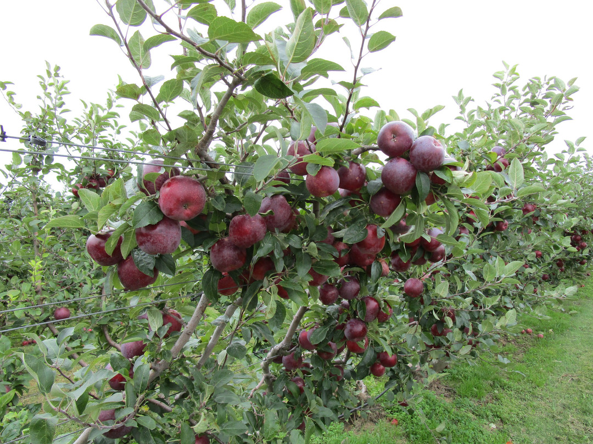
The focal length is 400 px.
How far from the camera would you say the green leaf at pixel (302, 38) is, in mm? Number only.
589

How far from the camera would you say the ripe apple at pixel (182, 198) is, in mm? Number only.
634

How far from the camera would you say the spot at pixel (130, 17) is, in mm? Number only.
613

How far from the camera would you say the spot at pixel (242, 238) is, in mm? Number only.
702

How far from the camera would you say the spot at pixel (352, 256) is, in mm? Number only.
895

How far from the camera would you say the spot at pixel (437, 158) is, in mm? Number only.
670

